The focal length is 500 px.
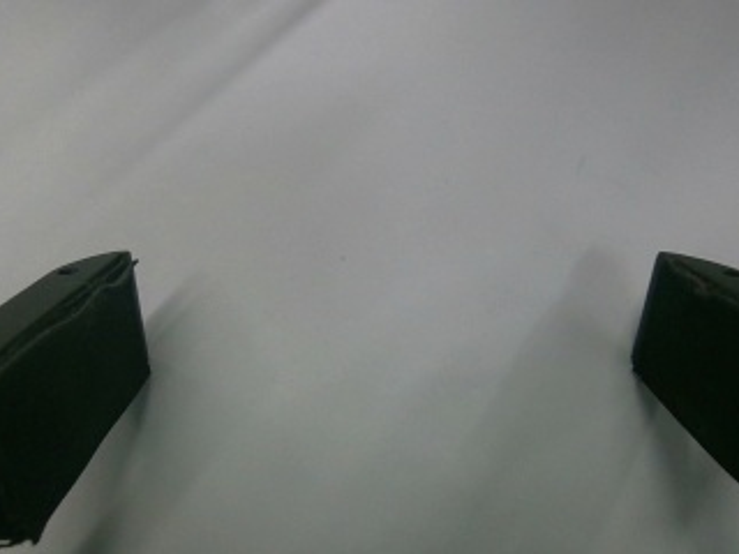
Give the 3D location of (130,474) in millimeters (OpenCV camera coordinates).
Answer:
(-42, 35, 86)

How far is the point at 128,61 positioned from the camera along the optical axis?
12.4 centimetres

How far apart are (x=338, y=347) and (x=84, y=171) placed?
7.1 cm

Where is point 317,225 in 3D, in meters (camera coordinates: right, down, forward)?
(-0.011, -0.011, 0.107)

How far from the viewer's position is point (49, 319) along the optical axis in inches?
2.42

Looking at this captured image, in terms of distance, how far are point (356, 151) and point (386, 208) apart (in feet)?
0.055

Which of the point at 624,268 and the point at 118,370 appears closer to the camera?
the point at 118,370

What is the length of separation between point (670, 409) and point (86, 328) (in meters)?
0.088

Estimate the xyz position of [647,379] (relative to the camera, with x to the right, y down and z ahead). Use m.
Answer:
(0.051, 0.019, 0.092)

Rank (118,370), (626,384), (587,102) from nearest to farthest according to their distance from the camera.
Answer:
(118,370)
(626,384)
(587,102)

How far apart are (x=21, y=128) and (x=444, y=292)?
10.5 centimetres

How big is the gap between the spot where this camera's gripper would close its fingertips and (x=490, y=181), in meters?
0.034

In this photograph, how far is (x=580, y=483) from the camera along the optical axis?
0.289 ft

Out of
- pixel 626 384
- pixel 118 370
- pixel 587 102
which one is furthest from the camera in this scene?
pixel 587 102

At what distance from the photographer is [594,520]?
0.282ft

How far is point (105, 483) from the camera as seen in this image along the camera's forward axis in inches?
3.35

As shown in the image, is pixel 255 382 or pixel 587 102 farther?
pixel 587 102

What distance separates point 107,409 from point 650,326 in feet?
0.281

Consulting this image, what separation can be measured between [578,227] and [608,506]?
0.181ft

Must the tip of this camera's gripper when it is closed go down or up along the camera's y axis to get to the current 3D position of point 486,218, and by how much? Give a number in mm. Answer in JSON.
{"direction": "up", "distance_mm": 19}

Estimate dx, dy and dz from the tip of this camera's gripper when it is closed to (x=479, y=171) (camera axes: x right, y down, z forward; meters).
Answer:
(0.017, -0.030, 0.001)

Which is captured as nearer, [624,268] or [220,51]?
[624,268]

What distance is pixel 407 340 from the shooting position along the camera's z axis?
9.7 cm

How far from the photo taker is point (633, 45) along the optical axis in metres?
0.132

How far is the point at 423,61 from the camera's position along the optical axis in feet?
0.417

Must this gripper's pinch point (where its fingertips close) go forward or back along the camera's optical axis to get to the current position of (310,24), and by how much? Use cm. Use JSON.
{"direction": "forward", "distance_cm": 1.8}

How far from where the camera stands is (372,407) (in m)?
0.092
